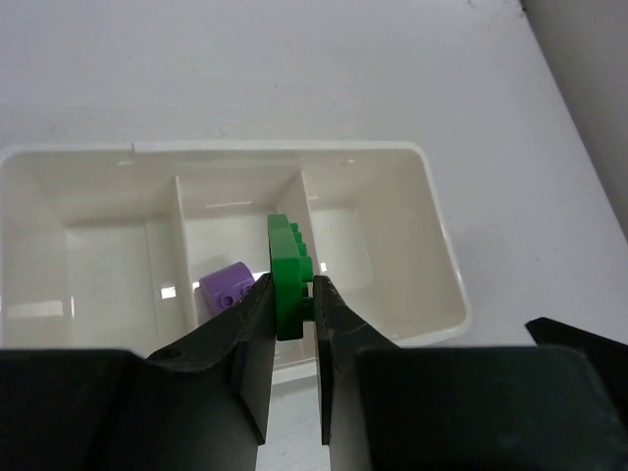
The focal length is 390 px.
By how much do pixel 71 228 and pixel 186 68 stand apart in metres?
0.17

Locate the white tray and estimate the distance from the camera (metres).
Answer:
(442,266), 0.274 metres

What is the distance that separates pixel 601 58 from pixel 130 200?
2.118ft

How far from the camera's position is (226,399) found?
0.197 feet

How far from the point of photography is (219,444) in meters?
0.07

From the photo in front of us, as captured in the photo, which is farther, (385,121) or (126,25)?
(385,121)

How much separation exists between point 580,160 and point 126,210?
0.57 m

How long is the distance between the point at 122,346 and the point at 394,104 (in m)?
0.35

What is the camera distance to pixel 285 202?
0.31 meters

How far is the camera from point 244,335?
8.7cm

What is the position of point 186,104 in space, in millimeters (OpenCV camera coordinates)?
(-113, -119, 334)

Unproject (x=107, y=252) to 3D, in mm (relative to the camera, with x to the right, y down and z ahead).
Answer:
(-151, 8, 276)

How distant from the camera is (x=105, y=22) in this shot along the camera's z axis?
32.9 cm

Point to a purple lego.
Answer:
(228, 285)

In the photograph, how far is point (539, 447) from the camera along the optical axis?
2.9cm

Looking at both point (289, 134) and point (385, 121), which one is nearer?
point (289, 134)

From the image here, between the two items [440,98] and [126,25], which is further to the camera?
[440,98]

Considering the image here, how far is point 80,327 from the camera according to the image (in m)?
0.26

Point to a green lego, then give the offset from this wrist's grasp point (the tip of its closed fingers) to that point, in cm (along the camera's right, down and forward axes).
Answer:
(287, 274), offset (-0.4, -0.5, -1.8)

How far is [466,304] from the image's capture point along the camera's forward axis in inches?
10.27
